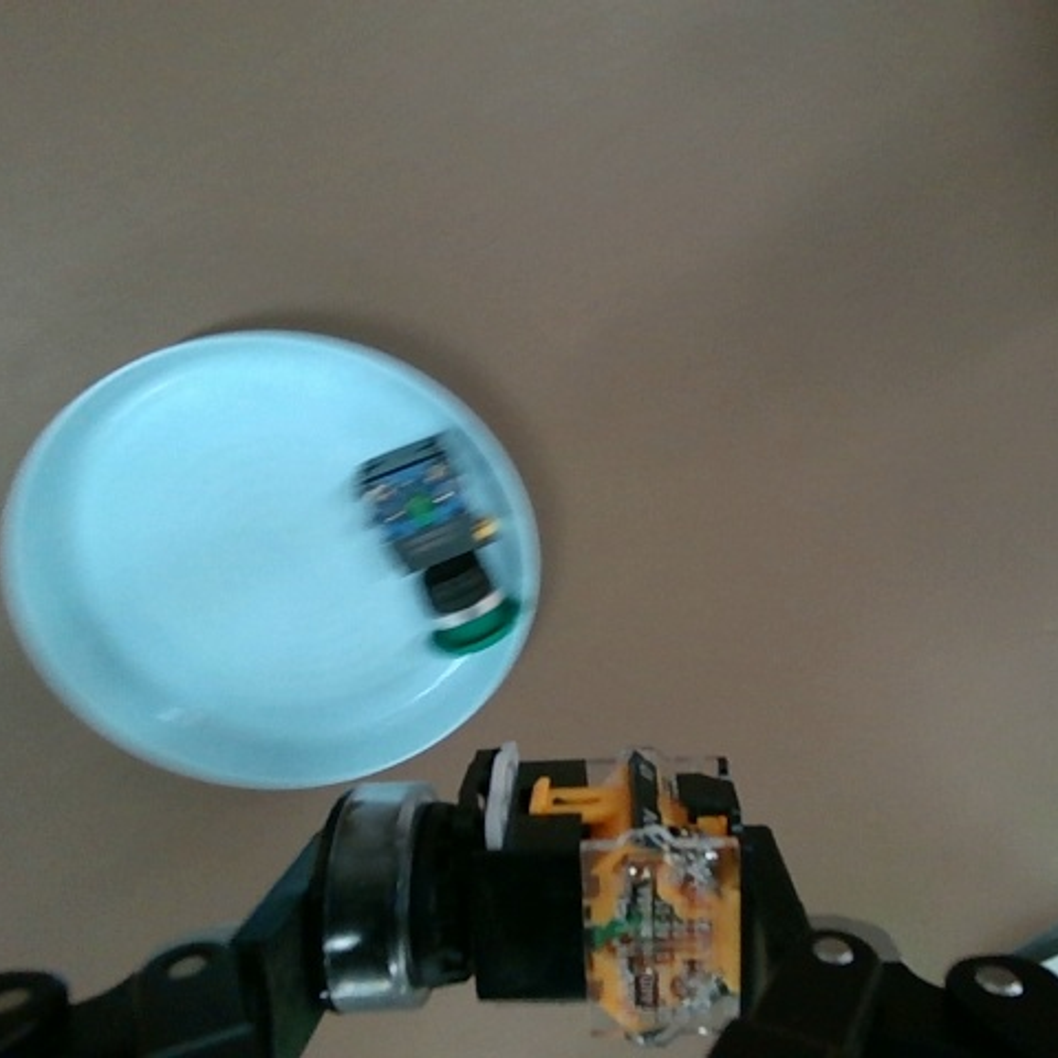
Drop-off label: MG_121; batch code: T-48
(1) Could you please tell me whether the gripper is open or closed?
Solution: Closed around an object
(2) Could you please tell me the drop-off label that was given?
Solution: The drop-off label is MG_121.
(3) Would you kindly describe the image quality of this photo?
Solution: The photo is somewhat blurry and grainy, with rather dim lighting.
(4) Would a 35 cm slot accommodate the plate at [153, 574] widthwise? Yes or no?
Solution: Yes.
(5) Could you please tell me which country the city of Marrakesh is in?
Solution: Marrakesh is in Morocco.
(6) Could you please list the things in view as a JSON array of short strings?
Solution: ["pale blue plate", "dark switch-like part with a green cap", "black gripper fingers", "black and orange part with a clear cover and a silver ring", "brown surface"]
